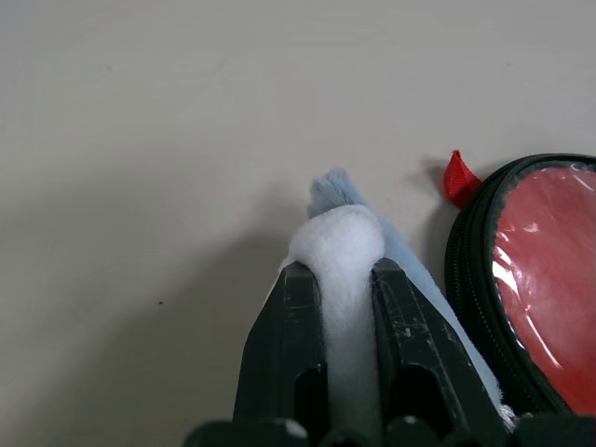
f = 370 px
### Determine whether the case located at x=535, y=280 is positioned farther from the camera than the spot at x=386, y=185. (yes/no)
no

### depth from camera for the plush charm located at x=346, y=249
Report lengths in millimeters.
82 mm

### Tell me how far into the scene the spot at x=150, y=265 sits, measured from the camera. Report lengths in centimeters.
13.5 cm

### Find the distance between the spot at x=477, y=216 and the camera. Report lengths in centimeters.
15.0 cm

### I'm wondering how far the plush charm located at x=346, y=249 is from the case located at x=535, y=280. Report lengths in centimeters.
11.2 cm

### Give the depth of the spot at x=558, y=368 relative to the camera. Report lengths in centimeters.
13.4 cm

